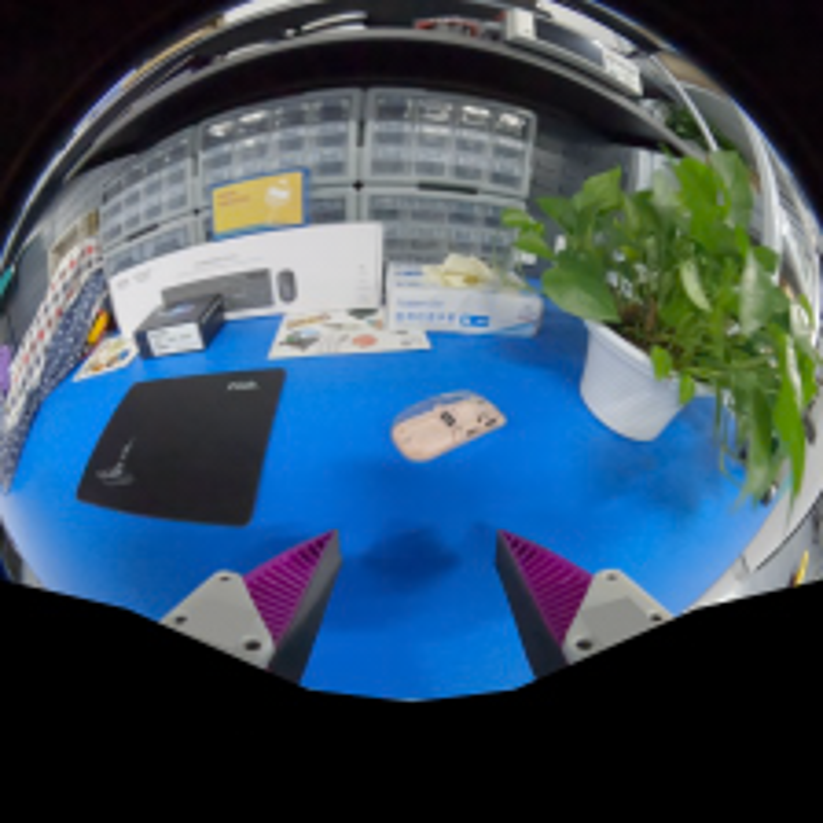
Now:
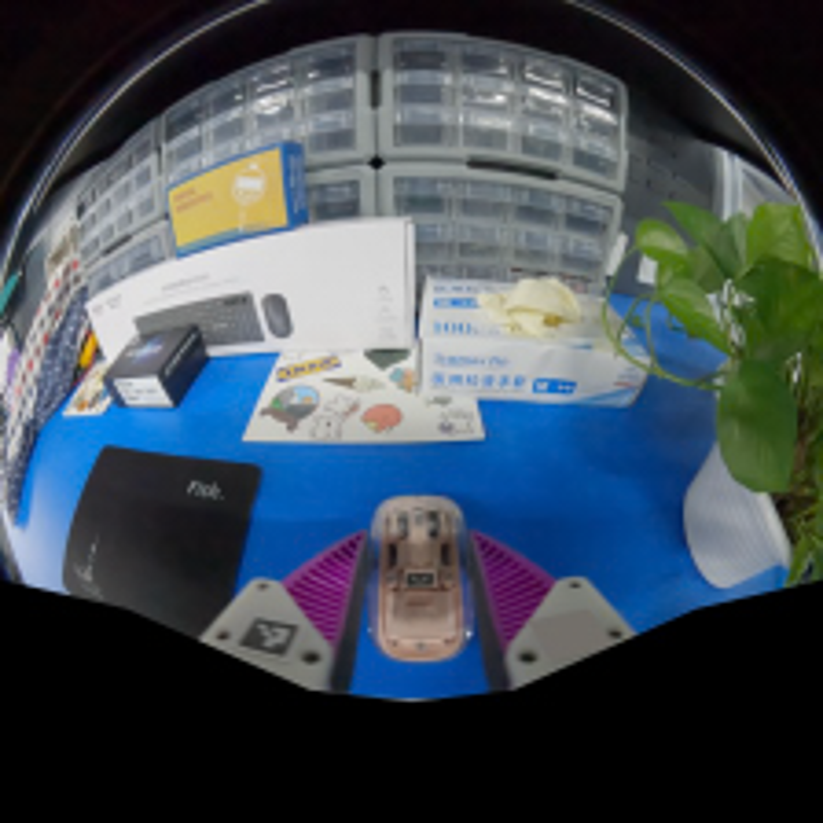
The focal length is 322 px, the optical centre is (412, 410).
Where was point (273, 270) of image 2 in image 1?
[288, 253]
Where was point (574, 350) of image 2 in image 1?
[485, 294]
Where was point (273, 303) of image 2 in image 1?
[284, 277]
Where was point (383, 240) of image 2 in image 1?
[363, 235]
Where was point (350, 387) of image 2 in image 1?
[340, 328]
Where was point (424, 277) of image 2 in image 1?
[386, 262]
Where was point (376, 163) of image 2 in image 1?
[358, 186]
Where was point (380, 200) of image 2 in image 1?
[359, 211]
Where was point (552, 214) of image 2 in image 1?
[474, 218]
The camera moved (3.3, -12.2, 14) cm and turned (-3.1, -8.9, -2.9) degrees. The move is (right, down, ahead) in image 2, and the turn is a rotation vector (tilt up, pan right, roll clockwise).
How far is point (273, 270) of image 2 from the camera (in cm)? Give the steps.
Match in image 1: (288, 253)
Lens distortion: too large to triangulate
Estimated depth ≈ 27.8 cm
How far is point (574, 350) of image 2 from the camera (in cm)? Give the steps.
Match in image 1: (485, 294)
Lens distortion: too large to triangulate
Estimated depth ≈ 24.2 cm
